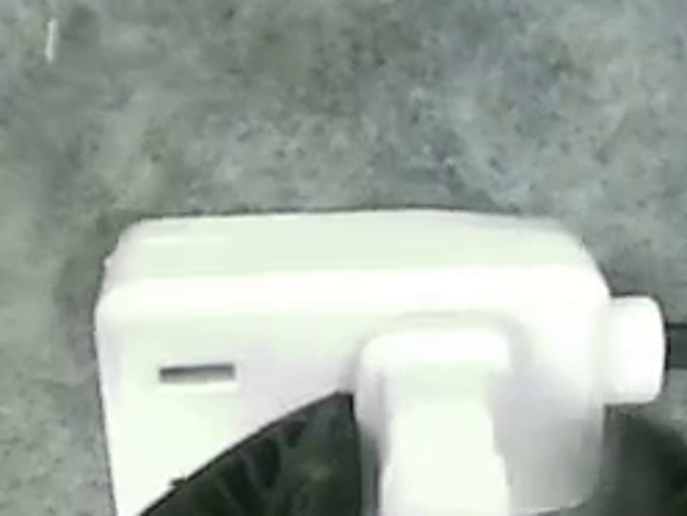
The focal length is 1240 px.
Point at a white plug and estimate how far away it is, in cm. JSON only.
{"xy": [484, 346], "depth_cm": 11.6}
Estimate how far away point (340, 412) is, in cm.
11.8
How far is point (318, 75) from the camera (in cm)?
11.9
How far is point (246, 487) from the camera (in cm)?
10.9
